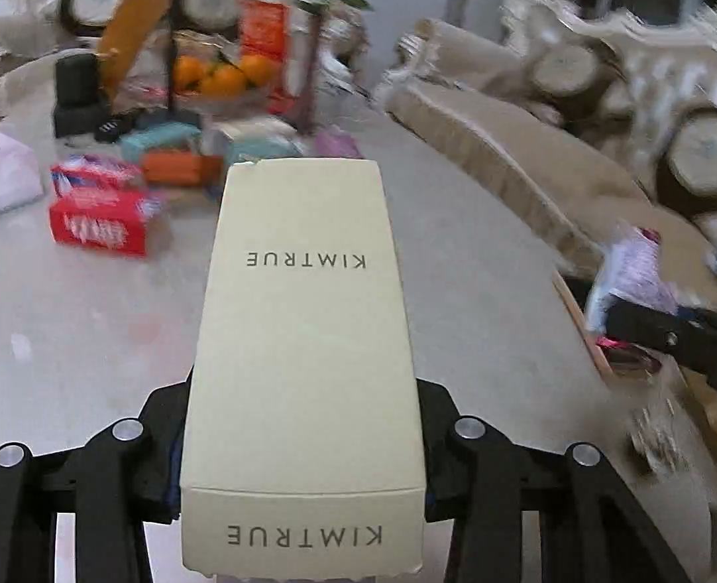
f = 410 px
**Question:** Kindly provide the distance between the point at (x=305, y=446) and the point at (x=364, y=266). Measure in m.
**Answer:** 0.044 m

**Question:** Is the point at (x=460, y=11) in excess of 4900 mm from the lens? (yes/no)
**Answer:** No

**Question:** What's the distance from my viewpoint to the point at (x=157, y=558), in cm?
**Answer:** 14.2 cm

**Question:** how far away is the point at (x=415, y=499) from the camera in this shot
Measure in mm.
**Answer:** 69 mm

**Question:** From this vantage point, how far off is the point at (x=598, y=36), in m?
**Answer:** 1.216 m

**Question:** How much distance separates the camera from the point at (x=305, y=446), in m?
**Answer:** 0.072 m

